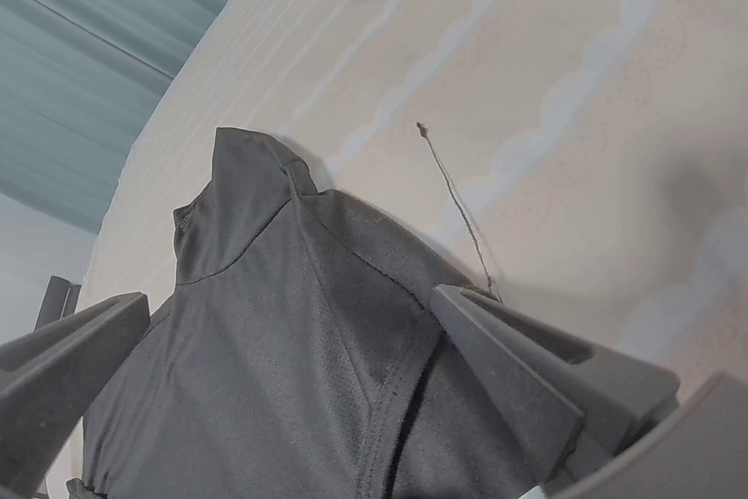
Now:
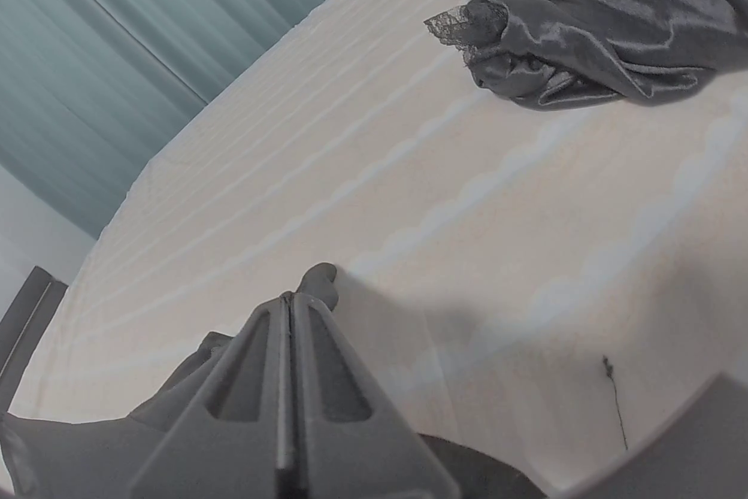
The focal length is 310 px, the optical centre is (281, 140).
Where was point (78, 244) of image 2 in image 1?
[85, 244]
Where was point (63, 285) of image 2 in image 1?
[79, 285]
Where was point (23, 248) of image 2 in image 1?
[35, 262]
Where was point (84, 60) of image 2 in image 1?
[50, 67]
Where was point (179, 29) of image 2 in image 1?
[133, 15]
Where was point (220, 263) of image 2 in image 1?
[193, 184]
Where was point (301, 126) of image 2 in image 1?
[242, 64]
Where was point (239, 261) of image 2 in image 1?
[205, 175]
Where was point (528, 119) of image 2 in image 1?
[380, 0]
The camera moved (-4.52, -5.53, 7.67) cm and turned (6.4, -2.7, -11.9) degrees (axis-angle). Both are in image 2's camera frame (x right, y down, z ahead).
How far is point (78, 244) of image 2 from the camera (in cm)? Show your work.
Same point in image 1: (85, 244)
Lens distortion: too large to triangulate
Depth by eye ≈ 213.5 cm
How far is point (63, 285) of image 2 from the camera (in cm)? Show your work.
Same point in image 1: (79, 285)
Lens distortion: too large to triangulate
Depth by eye ≈ 184.1 cm
